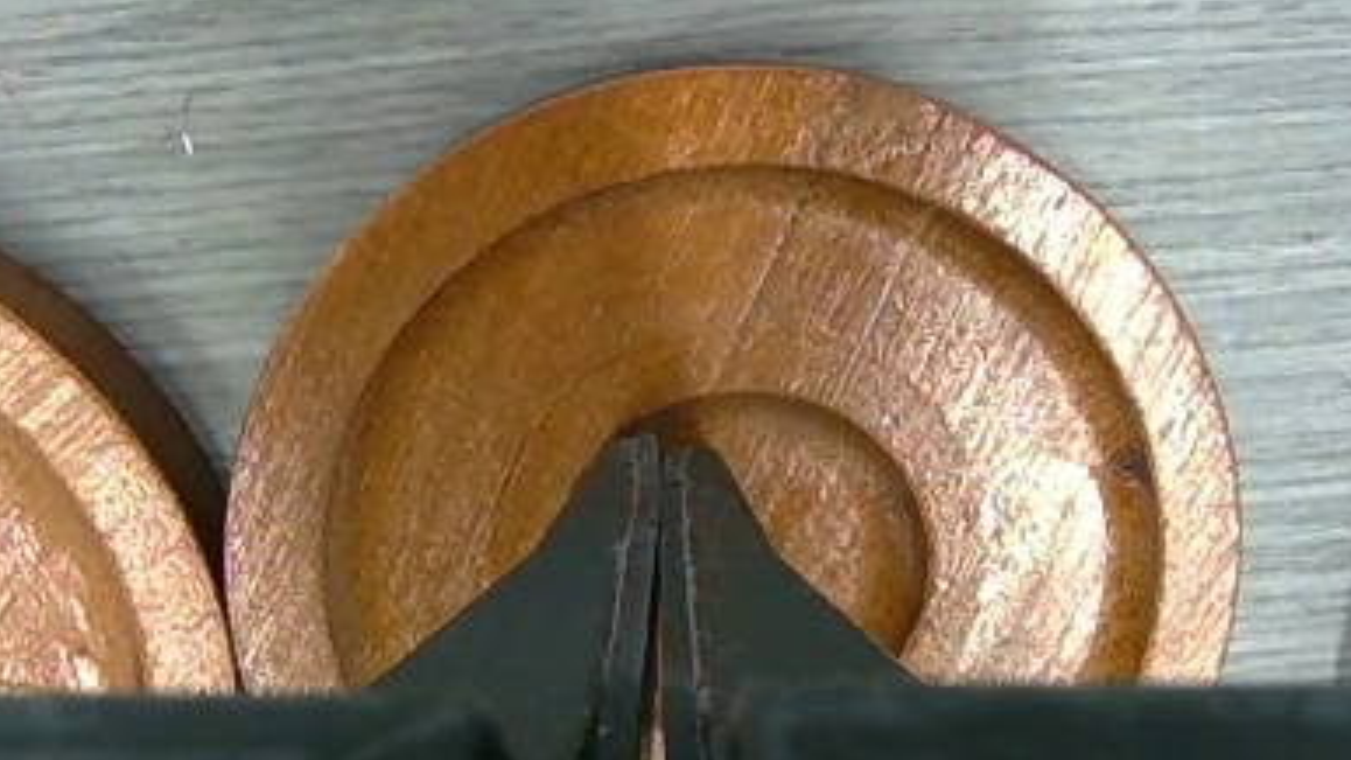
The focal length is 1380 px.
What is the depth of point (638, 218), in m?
0.144
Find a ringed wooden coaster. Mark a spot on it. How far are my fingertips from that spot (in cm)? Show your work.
Where the fingertips would meet: pixel (657, 475), depth: about 14.9 cm
Ringed wooden coaster: pixel (810, 274), depth: about 14.5 cm
Ahead = object depth - fingertip depth = 14.5 - 14.9 = -0.4 cm
Right of the fingertips: about 1.6 cm
Down from the fingertips: about -2.2 cm
Straight-line distance = sqrt(ahead^2 + right^2 + down^2) = sqrt((-0.4)^2 + 1.6^2 + (-2.2)^2) = 2.7 cm
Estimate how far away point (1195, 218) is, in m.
0.150
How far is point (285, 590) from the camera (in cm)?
14.8
